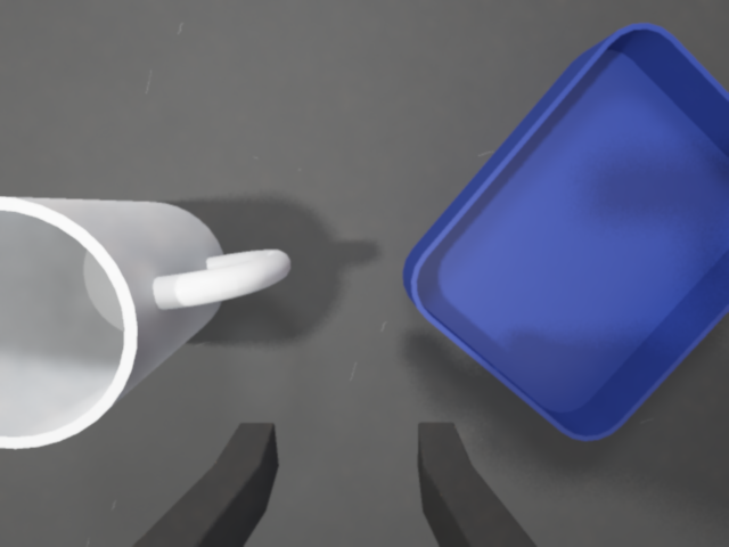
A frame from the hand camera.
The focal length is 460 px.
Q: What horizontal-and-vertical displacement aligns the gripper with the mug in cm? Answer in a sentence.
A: Move 12.3 centimetres to the left and 0.4 centimetres up to align with the mug.
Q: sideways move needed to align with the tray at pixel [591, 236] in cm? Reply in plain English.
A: 11.3 centimetres to the right to line up with the tray.
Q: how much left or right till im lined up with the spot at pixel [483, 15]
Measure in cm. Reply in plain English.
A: Roughly 5.6 centimetres to the right for the spot at pixel [483, 15].
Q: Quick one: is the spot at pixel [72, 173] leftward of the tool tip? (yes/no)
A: yes
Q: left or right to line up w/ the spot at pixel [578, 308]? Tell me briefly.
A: I'm going with right.
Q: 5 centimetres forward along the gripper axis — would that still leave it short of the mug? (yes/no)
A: yes
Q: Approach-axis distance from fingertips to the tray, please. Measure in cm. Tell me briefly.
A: Approximately 11.6 centimetres.
